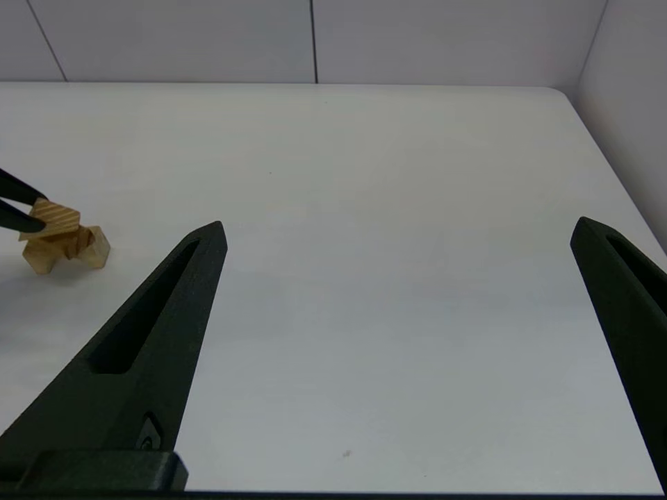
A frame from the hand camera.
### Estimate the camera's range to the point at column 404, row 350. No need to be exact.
Maybe 344 mm.

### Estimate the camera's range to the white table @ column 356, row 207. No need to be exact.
Maybe 472 mm.

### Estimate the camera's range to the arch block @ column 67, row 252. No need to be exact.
Maybe 397 mm.

